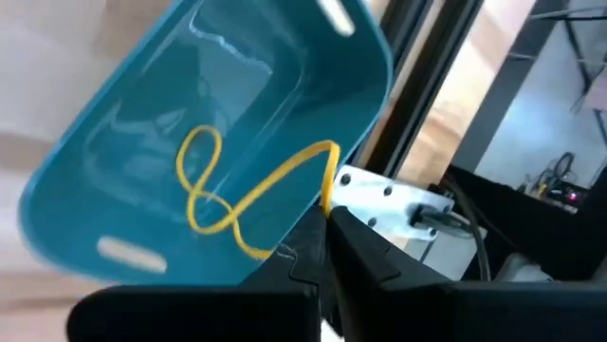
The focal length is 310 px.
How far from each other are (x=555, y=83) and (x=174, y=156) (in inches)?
124.13

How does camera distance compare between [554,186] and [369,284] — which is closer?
[369,284]

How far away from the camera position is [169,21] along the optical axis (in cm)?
14.0

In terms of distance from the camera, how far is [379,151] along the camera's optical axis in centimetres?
26.0

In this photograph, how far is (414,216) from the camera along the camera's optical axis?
0.303 m

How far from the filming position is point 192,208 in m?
0.184

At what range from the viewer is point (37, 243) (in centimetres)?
10.0

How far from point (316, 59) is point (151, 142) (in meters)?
0.104

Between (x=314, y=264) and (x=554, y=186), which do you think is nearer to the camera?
(x=314, y=264)

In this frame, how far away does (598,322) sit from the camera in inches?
1.42

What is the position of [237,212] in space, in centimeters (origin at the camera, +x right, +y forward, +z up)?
(-3.8, 18.3, -2.5)

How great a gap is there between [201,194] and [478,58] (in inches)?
11.10

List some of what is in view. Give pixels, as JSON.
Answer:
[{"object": "yellow band", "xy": [232, 218]}]

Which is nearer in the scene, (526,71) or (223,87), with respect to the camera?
(223,87)

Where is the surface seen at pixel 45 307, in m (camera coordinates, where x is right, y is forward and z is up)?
(-0.142, 0.169, -0.076)

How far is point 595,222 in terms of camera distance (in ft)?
1.298

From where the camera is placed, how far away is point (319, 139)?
0.184m

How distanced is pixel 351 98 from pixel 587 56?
3481 mm
